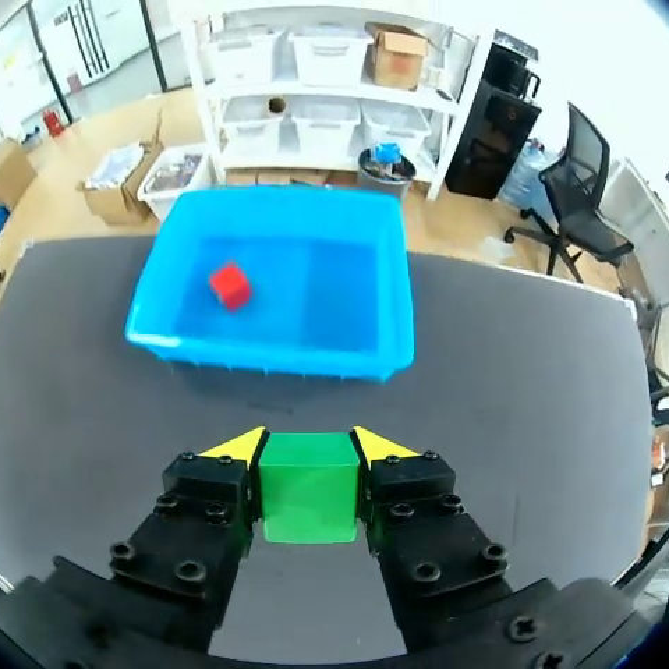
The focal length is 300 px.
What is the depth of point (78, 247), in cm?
31.5
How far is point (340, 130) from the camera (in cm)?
107.7
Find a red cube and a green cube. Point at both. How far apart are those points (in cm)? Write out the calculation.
Red cube: pixel (229, 282), depth: about 25.9 cm
Green cube: pixel (305, 470), depth: about 8.4 cm
Difference across the image: about 11.6 cm
Depth difference = 25.9 - 8.4 = 17.5 cm
Straight-line distance = sqrt(difference across the image^2 + depth difference^2) = sqrt(11.6^2 + 17.5^2) = 21.0 cm
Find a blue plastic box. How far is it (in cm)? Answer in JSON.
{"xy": [321, 251], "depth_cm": 31.1}
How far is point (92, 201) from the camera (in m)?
1.065
